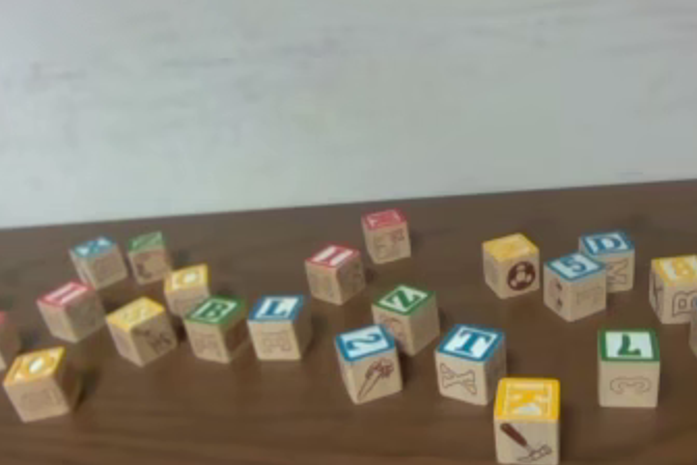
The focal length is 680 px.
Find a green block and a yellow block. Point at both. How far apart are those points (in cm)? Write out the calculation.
Green block: pixel (623, 343), depth ≈ 35.0 cm
Yellow block: pixel (525, 395), depth ≈ 32.4 cm
Offset in the image plane ≈ 5.9 cm
Depth offset = 35.0 - 32.4 = 2.6 cm
Distance = √(offset in the image plane² + depth offset²) = √(5.9² + 2.6²) = 6.4 cm
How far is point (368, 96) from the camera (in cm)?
58.1
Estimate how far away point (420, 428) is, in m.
0.358
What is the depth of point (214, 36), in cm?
56.7
